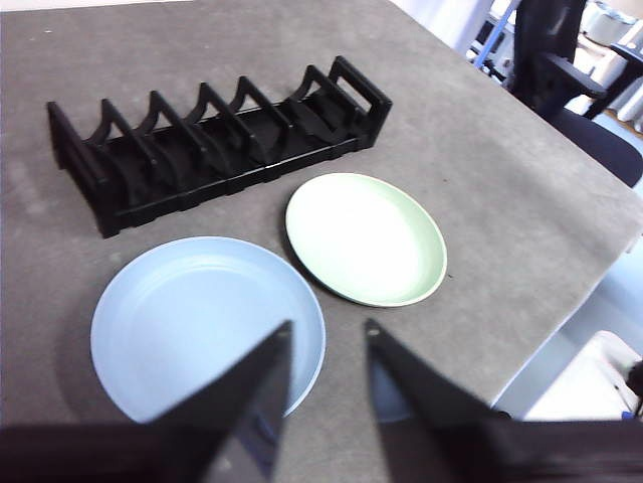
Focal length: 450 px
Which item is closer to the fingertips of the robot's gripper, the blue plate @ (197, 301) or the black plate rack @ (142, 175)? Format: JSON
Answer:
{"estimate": "blue plate"}
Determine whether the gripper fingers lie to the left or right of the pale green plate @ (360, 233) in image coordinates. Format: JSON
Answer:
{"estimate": "left"}
